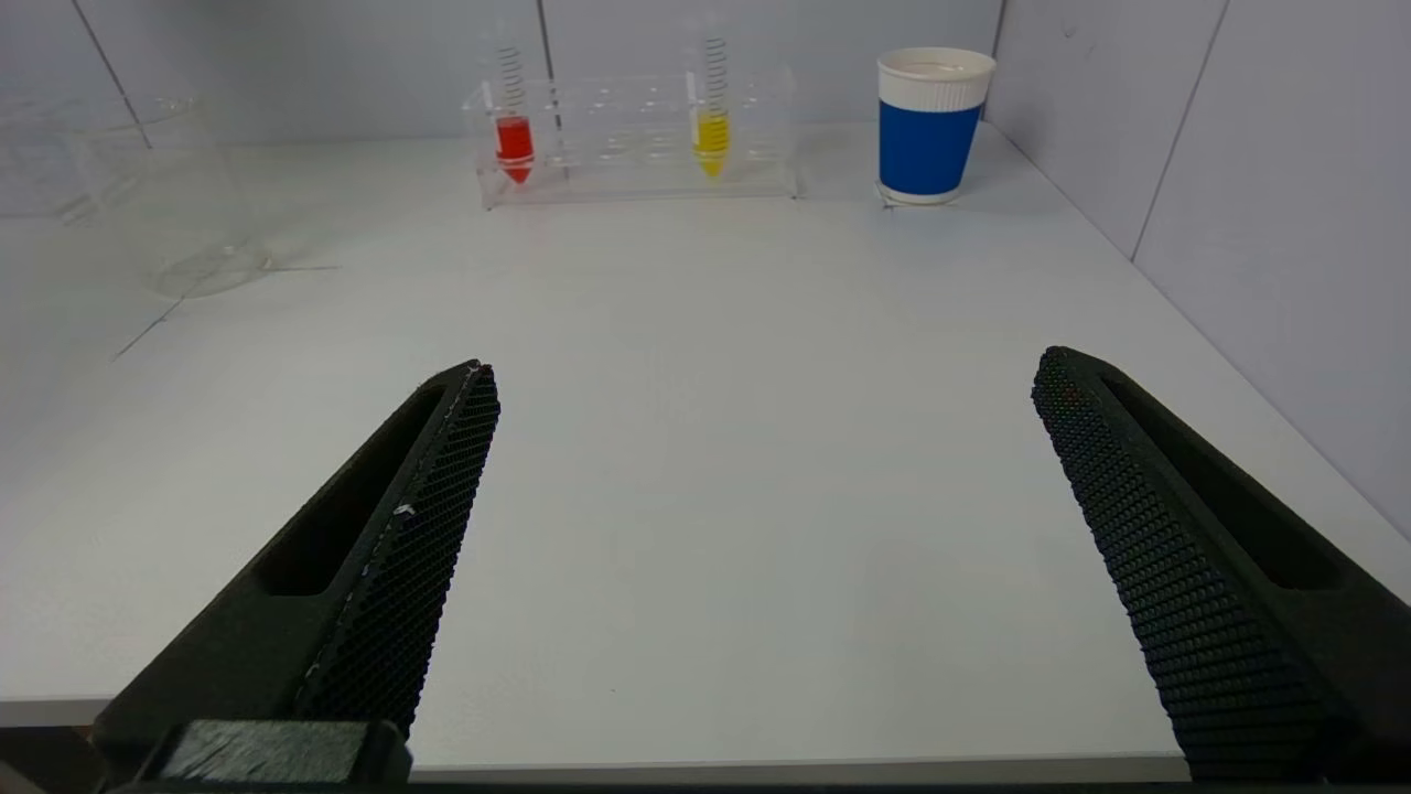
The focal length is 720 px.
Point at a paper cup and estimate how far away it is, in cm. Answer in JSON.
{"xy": [933, 78], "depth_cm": 45.4}
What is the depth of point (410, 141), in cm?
67.4
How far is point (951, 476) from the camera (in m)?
0.300
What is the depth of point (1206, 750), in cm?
8.0
